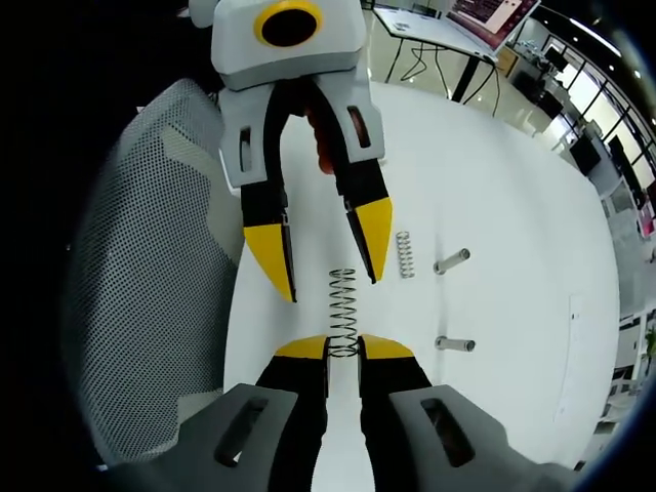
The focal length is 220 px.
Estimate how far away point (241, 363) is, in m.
0.188
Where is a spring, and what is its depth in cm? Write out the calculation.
Pixel: (404, 246)
Edges: (402, 232), (408, 277)
Apparent span = √((408 − 402)² + (277 − 232)²) = 45 px
Physical span ≈ 5.2 cm
Depth = focal length × physical span ÷ apparent span = 220 × 5.2 ÷ 45 = 25.4 cm
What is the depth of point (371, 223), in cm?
11.3
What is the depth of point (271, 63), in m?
0.074
